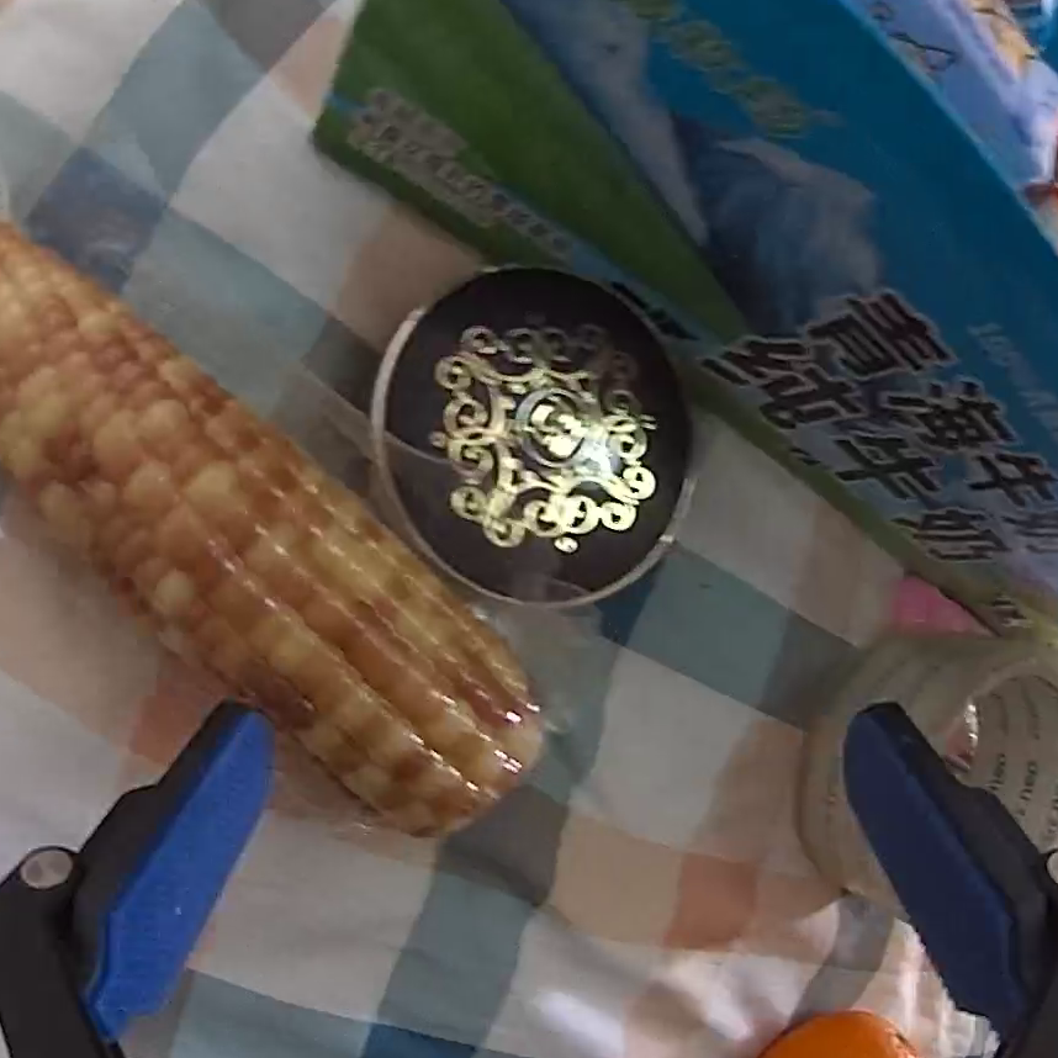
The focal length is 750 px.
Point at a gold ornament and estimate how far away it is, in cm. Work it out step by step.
Position in the image: (540, 440)
Edges: (501, 600), (560, 274)
Size in the image = √((560 − 501)² + (600 − 274)²) = 331 px
Actual size ≈ 6.9 cm
Distance = focal length × actual size / size in the image = 750 × 6.9 / 331 = 15.6 cm
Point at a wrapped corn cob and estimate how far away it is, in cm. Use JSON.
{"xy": [220, 539], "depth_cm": 10.9}
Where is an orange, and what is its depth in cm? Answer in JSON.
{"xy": [844, 1048], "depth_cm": 17.5}
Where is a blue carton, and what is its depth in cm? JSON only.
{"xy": [799, 144], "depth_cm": 10.6}
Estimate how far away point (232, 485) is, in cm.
11.2
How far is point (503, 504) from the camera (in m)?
0.15
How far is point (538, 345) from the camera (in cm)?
15.3
